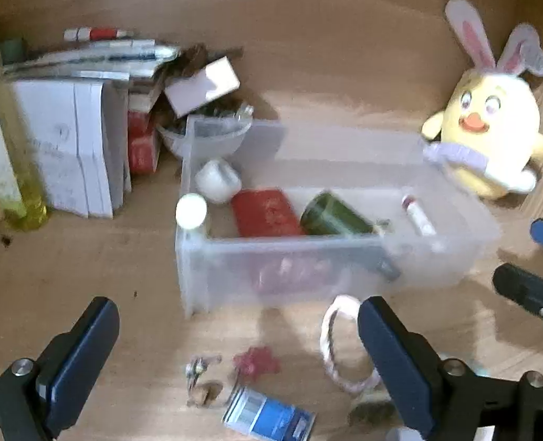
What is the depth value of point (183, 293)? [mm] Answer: 197 millimeters.
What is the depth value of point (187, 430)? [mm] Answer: 159 millimeters.
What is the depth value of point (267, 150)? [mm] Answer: 317 millimeters.
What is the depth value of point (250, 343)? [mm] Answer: 212 millimeters.
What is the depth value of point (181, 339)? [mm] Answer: 206 millimeters.
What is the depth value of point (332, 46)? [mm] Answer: 360 millimeters.
